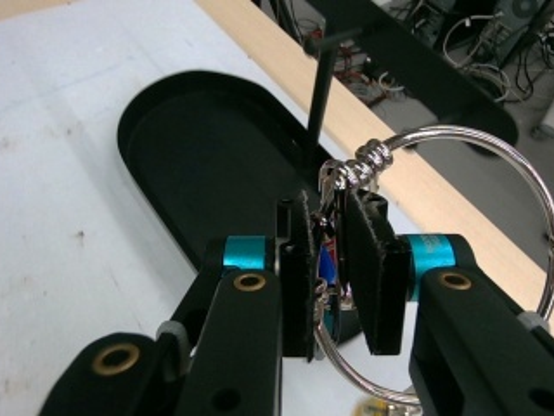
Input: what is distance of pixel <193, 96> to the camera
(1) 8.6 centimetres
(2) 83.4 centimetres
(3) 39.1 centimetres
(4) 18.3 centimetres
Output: 3
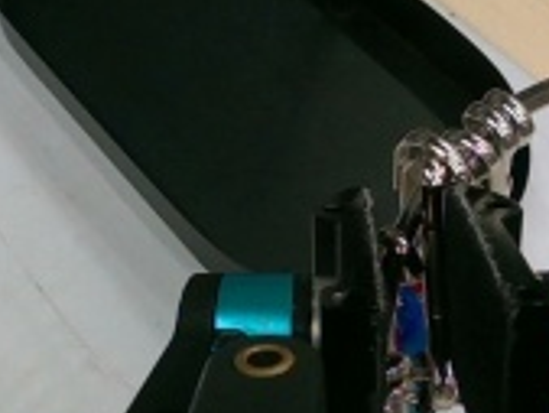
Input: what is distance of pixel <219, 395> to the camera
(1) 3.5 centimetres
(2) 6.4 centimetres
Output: 2
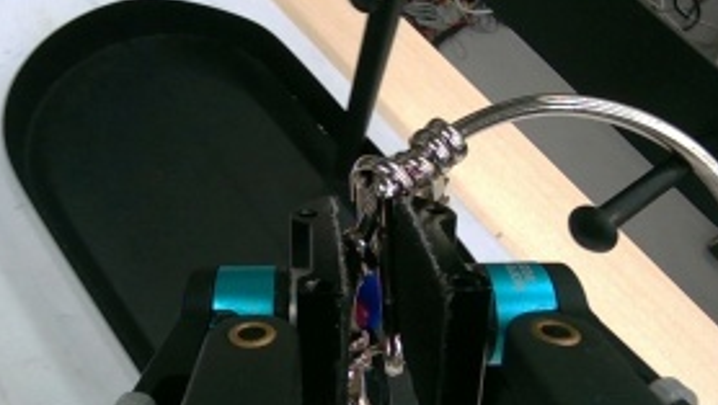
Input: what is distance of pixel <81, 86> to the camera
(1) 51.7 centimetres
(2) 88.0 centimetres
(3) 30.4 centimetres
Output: 3
